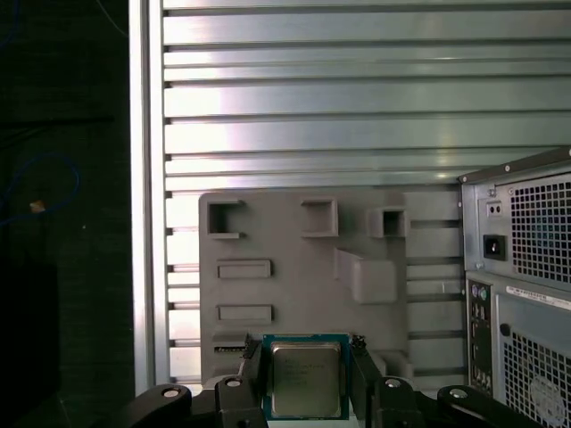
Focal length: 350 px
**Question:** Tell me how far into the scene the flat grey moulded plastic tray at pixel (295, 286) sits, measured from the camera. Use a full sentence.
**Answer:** From where the picture was taken, the flat grey moulded plastic tray at pixel (295, 286) is about 14.6in away.

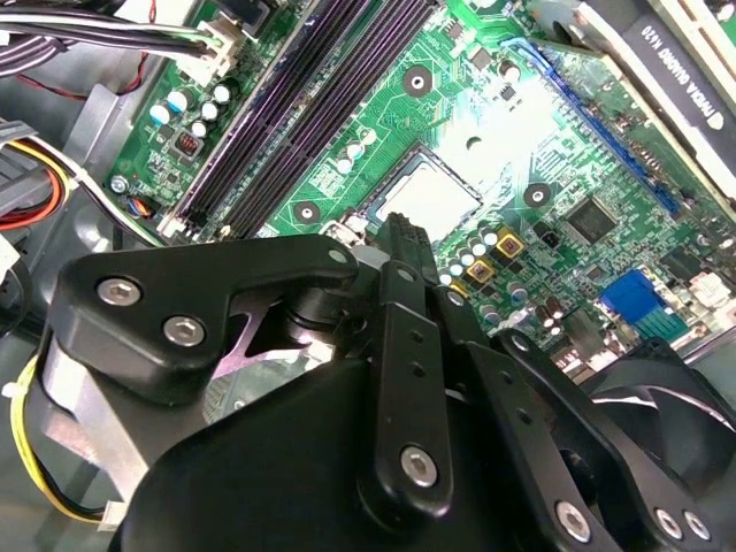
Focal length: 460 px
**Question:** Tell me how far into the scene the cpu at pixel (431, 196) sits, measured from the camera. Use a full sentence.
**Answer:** From where the picture was taken, the cpu at pixel (431, 196) is about 8.0in away.

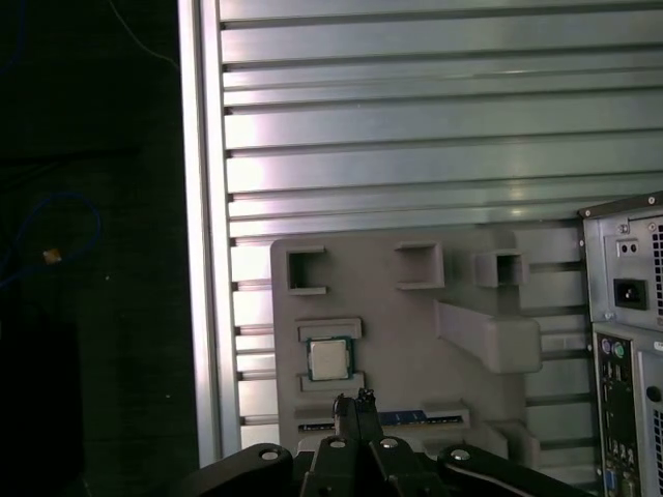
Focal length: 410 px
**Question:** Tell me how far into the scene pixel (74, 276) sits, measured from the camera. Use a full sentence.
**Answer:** From where the picture was taken, pixel (74, 276) is about 47.6in away.

